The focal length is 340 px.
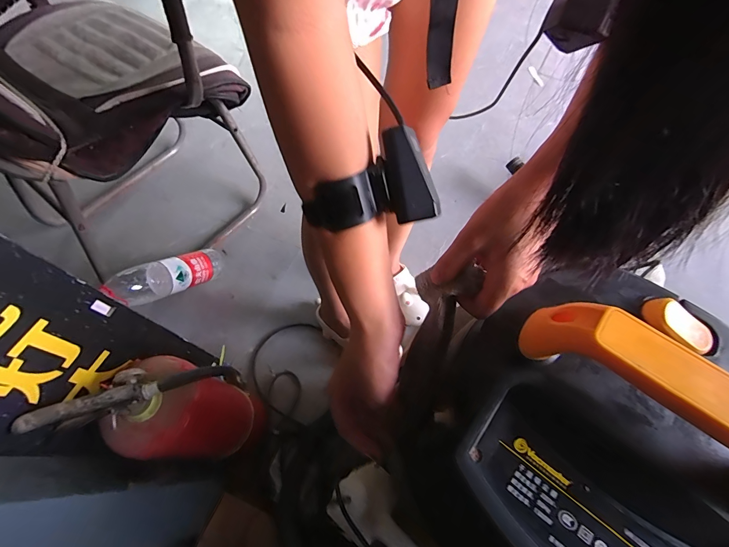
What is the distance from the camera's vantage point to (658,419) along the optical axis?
241 millimetres

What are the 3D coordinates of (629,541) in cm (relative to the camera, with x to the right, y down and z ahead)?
(17.6, 17.7, 22.6)

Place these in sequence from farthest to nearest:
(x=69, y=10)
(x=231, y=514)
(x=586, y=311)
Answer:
(x=69, y=10) > (x=231, y=514) > (x=586, y=311)

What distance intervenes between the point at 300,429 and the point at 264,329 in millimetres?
261

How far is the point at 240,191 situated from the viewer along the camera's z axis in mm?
1071

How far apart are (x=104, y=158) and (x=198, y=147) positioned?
568 millimetres

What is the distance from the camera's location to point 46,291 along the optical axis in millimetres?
346

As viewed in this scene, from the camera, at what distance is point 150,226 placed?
3.332ft

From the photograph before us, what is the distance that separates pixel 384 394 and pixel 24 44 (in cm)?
99.8

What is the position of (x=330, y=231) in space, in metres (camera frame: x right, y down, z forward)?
(-0.026, -0.031, 0.256)

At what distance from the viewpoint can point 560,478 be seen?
0.240 m

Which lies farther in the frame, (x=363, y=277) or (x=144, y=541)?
(x=144, y=541)

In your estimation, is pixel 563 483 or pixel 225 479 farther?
pixel 225 479

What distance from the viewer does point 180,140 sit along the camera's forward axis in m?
1.137

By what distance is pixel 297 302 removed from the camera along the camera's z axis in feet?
2.950

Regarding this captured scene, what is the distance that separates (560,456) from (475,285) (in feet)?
0.448

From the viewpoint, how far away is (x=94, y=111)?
1.954ft

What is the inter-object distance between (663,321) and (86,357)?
598 millimetres

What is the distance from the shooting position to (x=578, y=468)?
240mm

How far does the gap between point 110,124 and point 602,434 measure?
0.801 m

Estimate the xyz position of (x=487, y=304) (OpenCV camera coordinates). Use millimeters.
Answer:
(100, 25, 279)

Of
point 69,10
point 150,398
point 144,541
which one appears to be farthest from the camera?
point 69,10

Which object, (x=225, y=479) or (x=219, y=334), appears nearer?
(x=225, y=479)
